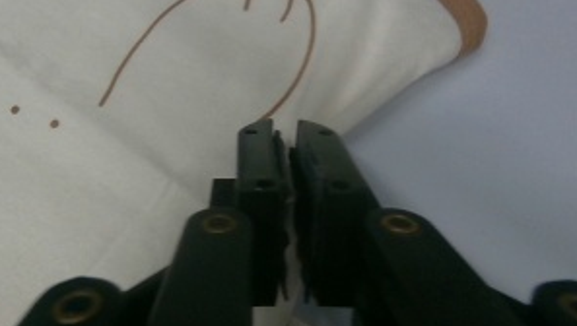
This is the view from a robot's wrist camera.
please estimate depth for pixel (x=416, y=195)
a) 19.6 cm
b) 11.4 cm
b) 11.4 cm

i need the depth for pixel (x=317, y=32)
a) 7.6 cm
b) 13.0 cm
b) 13.0 cm

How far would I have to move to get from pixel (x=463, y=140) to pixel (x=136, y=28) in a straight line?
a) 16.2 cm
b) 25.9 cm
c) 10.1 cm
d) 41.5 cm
c) 10.1 cm

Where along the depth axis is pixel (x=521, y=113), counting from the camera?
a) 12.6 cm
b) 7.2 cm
a) 12.6 cm

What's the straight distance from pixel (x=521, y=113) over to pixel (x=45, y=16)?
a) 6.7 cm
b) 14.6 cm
b) 14.6 cm

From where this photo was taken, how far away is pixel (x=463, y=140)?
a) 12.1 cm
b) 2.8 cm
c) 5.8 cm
a) 12.1 cm

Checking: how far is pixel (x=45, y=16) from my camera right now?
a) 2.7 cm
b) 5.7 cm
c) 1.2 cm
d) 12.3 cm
d) 12.3 cm

